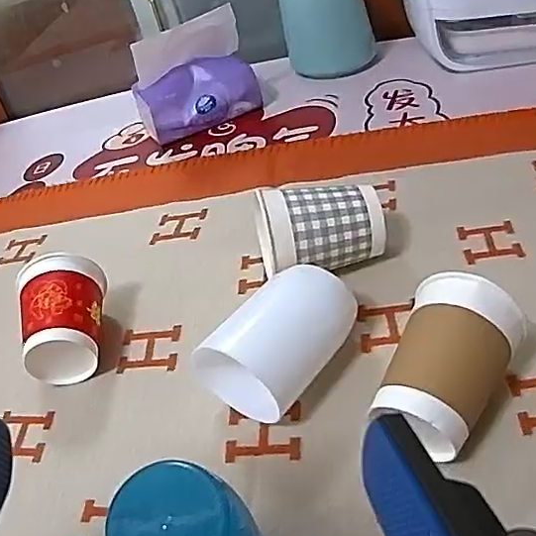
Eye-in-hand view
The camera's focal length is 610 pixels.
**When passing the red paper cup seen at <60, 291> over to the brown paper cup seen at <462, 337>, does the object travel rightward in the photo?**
yes

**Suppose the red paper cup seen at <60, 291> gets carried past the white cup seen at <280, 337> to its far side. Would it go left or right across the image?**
right

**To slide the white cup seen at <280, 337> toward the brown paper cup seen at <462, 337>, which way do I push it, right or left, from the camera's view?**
right

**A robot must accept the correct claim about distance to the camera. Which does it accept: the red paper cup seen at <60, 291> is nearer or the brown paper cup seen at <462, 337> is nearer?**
the brown paper cup is nearer

